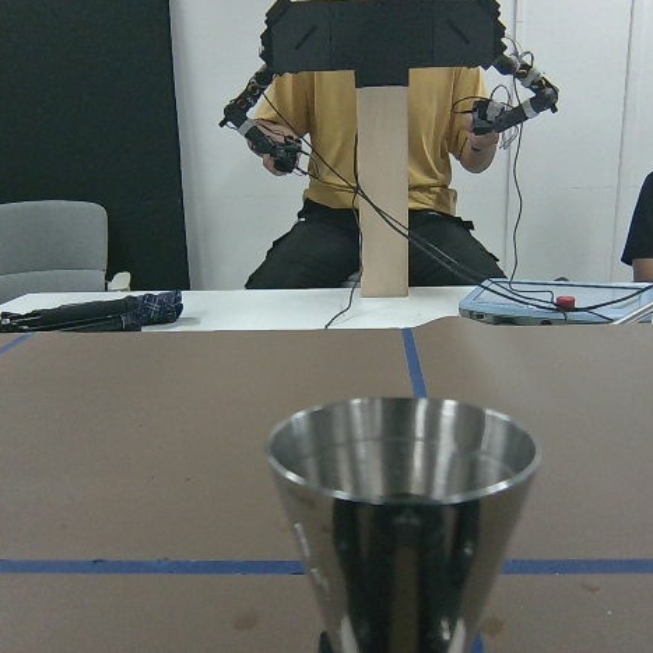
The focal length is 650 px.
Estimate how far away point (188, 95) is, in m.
2.40
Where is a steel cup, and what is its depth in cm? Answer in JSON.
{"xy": [400, 513], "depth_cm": 17.6}
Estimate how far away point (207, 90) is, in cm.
239.5
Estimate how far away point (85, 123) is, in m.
2.28
